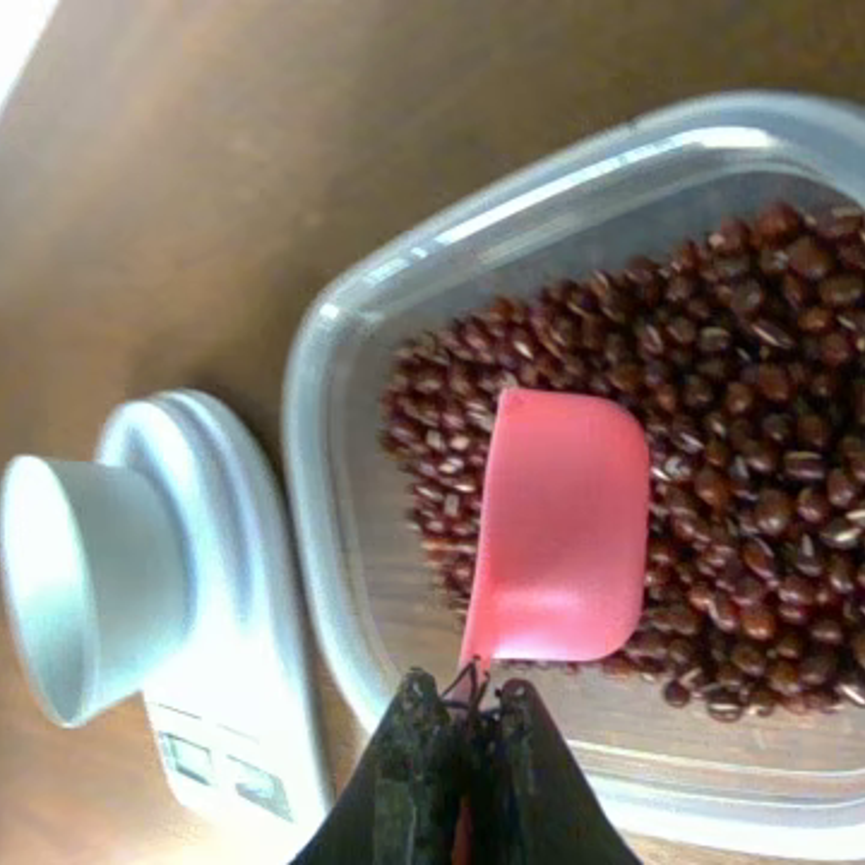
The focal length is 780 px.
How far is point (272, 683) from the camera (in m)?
0.333
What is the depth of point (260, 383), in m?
0.362
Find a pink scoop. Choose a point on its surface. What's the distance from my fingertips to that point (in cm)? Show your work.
Where the fingertips would meet: pixel (481, 717), depth: about 9.5 cm
Pink scoop: pixel (556, 599), depth: about 10.3 cm
Ahead = object depth - fingertip depth = 10.3 - 9.5 = 0.8 cm
Right of the fingertips: about 1.0 cm
Down from the fingertips: about -1.3 cm
Straight-line distance = sqrt(ahead^2 + right^2 + down^2) = sqrt(0.8^2 + 1.0^2 + (-1.3)^2) = 1.8 cm
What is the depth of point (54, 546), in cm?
38.6
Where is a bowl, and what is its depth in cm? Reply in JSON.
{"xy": [844, 784], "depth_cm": 11.7}
